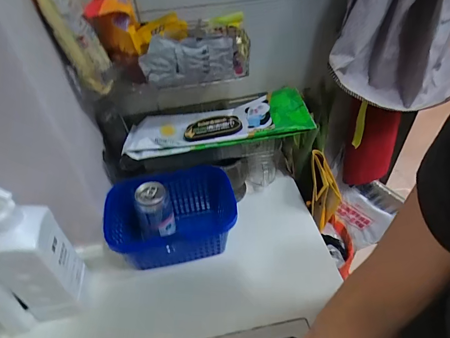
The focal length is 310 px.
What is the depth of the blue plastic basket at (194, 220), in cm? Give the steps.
Edge pixels: (103, 231), (237, 205)
Real span ≈ 26.4 cm
Span in the image = sqrt((237 - 103)^2 + (231 - 205)^2) = 136 px
Depth = focal length * real span / span in the image = 310 * 26.4 / 136 = 60.2 cm
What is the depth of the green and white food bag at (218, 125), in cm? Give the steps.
Edge pixels: (122, 146), (306, 107)
Real span ≈ 36.3 cm
Span in the image = sqrt((306 - 122)^2 + (146 - 107)^2) = 188 px
Depth = focal length * real span / span in the image = 310 * 36.3 / 188 = 59.9 cm
